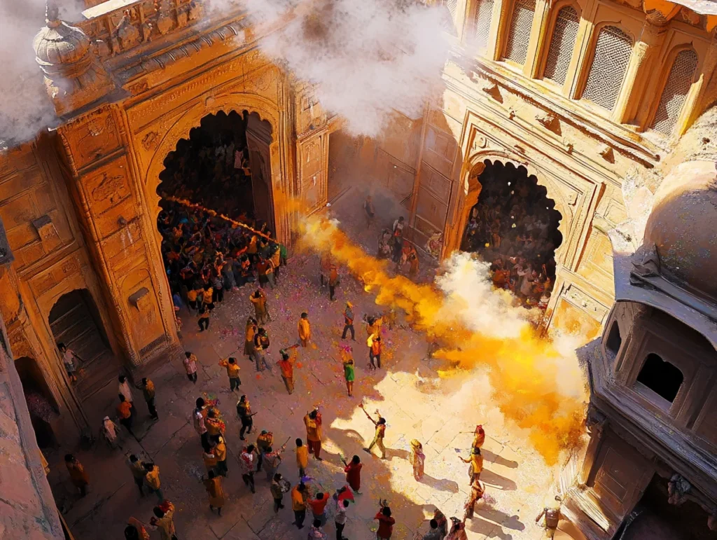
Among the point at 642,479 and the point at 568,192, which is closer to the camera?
the point at 642,479

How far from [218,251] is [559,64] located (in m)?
7.82

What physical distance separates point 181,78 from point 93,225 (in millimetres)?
2797

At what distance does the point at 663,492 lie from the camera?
9.50 meters

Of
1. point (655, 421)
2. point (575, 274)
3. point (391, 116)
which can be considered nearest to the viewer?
point (655, 421)

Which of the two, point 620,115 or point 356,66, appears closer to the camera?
point 620,115

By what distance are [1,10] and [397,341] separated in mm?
9072

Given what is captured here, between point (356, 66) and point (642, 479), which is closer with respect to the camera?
point (642, 479)

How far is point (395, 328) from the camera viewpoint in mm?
13781

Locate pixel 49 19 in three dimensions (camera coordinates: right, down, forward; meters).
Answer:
(-3.91, -3.17, 8.02)

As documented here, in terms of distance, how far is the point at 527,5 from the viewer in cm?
1094

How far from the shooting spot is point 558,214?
50.7ft

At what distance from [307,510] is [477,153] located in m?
7.51

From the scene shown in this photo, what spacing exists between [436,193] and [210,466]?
7518 millimetres

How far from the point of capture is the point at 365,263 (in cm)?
1510

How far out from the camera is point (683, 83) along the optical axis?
923 cm

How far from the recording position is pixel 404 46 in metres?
13.0

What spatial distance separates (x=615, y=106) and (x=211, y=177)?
32.4ft

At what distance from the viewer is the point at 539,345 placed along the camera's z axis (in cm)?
1319

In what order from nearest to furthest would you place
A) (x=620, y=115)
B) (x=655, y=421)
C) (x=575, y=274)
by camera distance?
(x=655, y=421), (x=620, y=115), (x=575, y=274)

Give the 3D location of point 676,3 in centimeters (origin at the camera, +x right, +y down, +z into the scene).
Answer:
(420, -351, 837)

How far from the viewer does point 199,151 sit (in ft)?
53.2

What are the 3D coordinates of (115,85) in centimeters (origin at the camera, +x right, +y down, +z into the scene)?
(-347, -264, 906)
